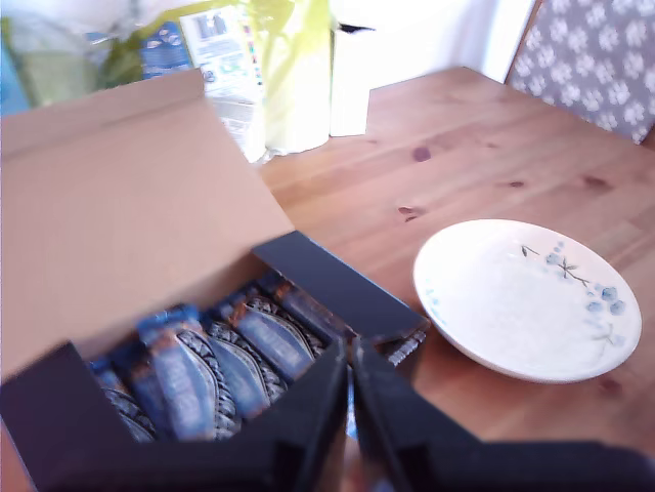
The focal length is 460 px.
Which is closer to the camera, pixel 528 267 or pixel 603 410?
pixel 603 410

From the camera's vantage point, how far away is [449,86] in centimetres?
87.4

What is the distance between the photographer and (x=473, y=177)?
2.064 feet

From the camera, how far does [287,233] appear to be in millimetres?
384

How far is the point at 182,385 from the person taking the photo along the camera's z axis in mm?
275

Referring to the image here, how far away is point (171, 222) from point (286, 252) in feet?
0.291

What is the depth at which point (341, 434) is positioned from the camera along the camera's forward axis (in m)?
0.113

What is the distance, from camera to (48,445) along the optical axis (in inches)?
9.40

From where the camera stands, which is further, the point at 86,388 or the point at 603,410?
the point at 603,410

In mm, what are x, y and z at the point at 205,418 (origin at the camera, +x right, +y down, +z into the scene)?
(-71, 92, 257)

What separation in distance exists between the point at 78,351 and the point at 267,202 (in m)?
0.177

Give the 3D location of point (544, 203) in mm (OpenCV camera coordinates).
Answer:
(266, -61, 589)

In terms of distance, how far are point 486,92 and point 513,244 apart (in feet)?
1.542

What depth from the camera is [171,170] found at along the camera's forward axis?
14.33 inches

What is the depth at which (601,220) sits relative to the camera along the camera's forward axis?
1.849 feet

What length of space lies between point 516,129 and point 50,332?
69.5cm

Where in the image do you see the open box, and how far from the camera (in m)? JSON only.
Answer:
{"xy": [206, 350], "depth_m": 0.301}

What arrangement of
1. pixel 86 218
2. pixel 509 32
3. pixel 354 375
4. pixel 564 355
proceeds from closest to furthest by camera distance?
pixel 354 375 < pixel 86 218 < pixel 564 355 < pixel 509 32
